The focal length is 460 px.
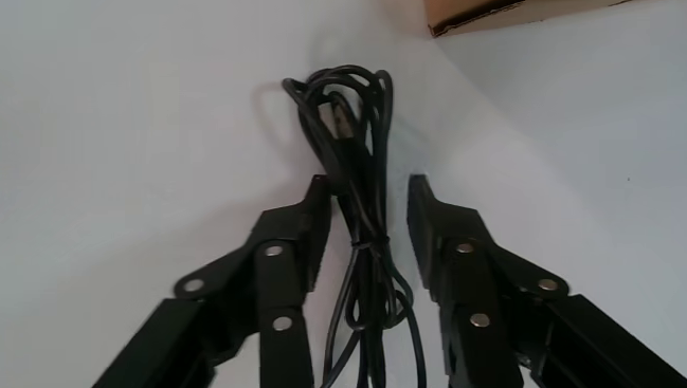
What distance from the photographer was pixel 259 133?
194 mm

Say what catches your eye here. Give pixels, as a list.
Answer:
- thin coiled cable (356, 127)

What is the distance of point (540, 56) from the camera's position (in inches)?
9.24

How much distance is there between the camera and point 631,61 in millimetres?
255

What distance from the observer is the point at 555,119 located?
0.794 ft

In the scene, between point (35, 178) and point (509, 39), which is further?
point (509, 39)

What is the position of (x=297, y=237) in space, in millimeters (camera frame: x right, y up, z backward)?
(-13, -13, -134)

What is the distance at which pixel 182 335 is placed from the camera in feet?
0.313

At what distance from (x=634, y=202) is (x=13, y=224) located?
11.74 inches

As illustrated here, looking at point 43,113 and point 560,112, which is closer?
point 43,113

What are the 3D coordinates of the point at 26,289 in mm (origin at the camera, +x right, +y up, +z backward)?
(-115, -35, -165)

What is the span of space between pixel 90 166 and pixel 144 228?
0.031 metres

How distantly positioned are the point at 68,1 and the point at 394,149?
0.140 m

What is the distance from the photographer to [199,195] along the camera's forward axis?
188 mm

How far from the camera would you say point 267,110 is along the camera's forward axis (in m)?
0.195

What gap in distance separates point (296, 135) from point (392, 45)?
6.4cm

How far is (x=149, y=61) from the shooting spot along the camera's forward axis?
6.93 inches
